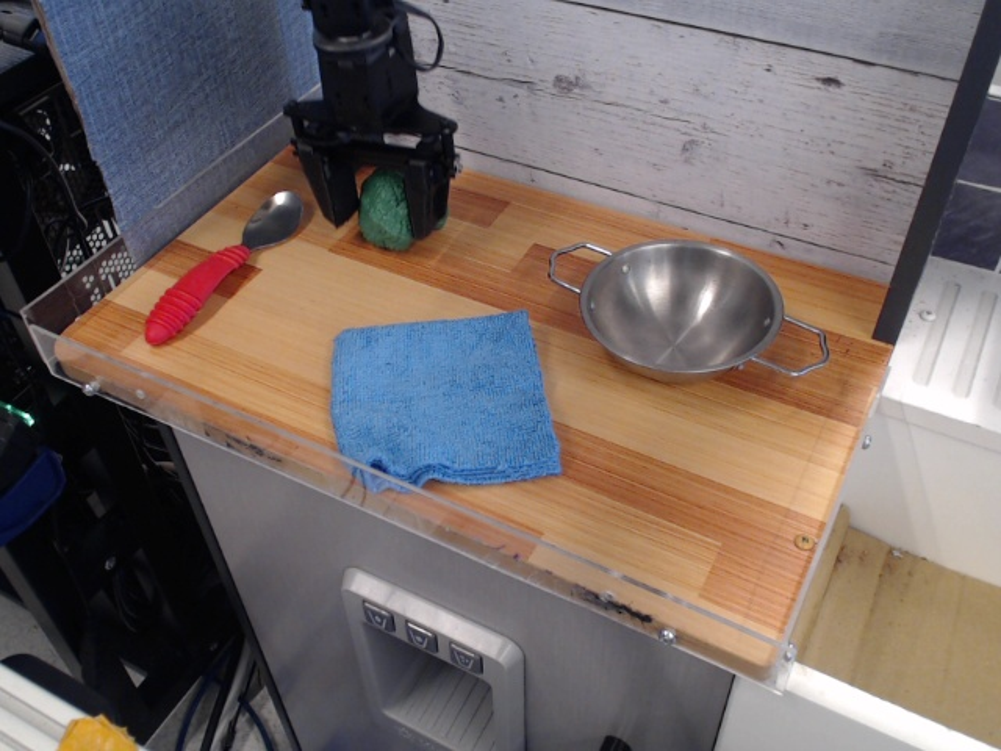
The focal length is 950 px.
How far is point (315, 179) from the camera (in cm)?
52.6
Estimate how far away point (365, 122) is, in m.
0.490
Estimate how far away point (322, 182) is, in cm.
52.5
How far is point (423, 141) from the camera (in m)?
0.498
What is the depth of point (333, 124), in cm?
49.9
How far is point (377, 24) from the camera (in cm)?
46.9
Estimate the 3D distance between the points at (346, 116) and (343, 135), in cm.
4.0
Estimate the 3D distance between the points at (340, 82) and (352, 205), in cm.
9.1
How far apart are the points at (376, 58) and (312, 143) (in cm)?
6.7
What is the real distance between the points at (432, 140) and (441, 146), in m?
0.012
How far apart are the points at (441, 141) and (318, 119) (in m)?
0.070
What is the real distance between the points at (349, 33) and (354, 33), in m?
0.002
